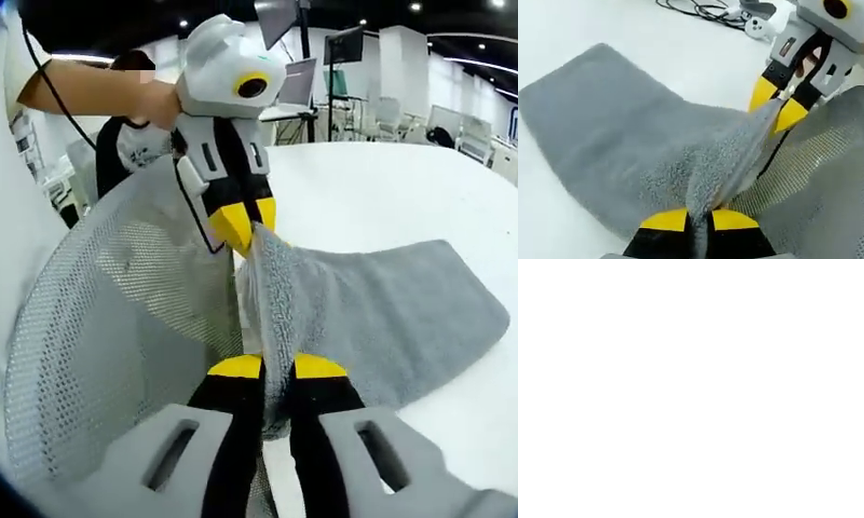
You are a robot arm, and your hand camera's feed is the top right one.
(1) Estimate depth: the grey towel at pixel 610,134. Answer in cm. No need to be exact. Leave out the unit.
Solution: 23
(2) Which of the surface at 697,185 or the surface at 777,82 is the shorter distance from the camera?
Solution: surface at 697,185
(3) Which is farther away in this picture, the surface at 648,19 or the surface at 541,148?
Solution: surface at 648,19
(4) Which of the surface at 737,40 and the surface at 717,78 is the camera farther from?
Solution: surface at 737,40
